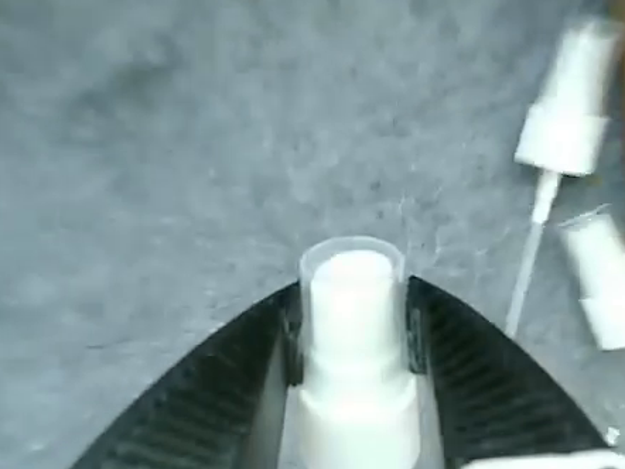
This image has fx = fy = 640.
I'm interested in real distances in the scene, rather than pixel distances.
As the crow flies, the spot at pixel column 485, row 445 to the spot at pixel column 68, row 9 is 7.8in.
In camera coordinates, the spot at pixel column 349, row 339 has a depth of 5.1in.
The spot at pixel column 177, row 34 appears at a camera distance of 8.5in.
Comparing the spot at pixel column 485, row 445 with the spot at pixel column 68, row 9, the nearer to the camera is the spot at pixel column 485, row 445.
The distance from the camera to the spot at pixel column 564, row 103 is 7.3in.
